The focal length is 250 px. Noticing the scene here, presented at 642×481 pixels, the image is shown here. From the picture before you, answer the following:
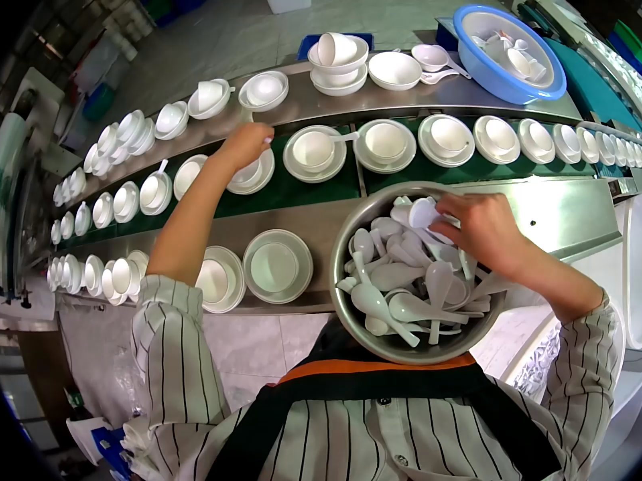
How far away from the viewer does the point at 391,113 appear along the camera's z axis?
48.6 cm

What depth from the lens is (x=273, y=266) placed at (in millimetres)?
419

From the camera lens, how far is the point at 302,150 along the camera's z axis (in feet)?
1.554

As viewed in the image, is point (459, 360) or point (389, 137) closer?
point (459, 360)

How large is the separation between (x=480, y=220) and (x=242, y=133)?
0.359m

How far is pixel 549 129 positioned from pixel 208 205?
75.7 centimetres

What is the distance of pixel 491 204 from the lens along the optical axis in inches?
8.33

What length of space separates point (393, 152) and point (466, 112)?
21.4 centimetres

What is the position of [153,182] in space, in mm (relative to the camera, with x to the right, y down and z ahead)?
(-403, -129, 480)

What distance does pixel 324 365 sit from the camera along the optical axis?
0.868 feet

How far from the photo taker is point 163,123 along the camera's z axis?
473 millimetres

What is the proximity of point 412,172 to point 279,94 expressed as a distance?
322 mm

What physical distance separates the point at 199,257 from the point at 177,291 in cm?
7.3

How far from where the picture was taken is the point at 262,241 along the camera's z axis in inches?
15.30

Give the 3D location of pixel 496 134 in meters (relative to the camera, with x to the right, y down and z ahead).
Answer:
(0.383, -0.232, 0.405)

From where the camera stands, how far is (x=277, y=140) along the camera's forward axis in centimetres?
51.8

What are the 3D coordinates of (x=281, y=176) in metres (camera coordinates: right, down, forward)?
(-0.089, -0.143, 0.536)

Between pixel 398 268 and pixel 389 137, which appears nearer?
pixel 398 268

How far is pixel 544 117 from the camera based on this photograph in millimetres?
388

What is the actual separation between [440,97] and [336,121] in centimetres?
25.6
